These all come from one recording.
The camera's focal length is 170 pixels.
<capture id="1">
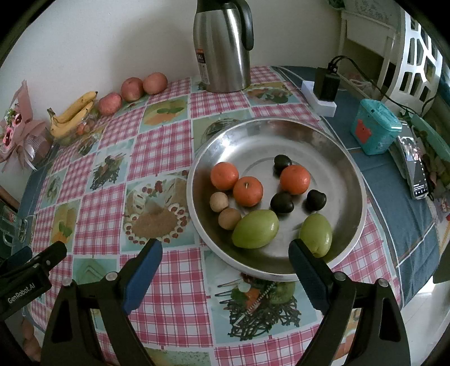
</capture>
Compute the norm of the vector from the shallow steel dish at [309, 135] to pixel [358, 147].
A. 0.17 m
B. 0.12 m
B
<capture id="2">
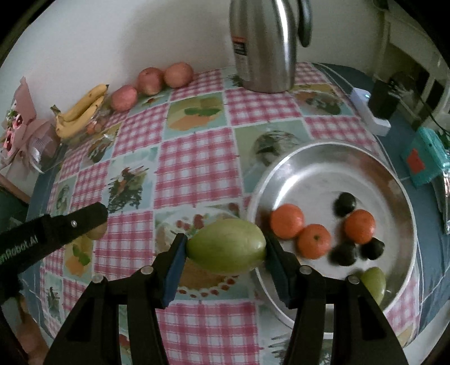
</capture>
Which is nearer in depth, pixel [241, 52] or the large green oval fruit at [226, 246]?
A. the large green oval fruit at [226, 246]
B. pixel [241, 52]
A
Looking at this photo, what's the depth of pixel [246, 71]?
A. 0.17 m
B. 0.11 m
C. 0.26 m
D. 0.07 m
C
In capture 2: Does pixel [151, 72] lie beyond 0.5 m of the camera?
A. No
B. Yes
A
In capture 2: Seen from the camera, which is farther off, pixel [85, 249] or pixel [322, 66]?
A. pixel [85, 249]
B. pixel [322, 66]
B
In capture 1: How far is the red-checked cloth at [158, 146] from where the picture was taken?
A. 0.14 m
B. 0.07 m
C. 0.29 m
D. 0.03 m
C
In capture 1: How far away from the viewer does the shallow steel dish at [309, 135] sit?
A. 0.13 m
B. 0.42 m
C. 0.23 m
C
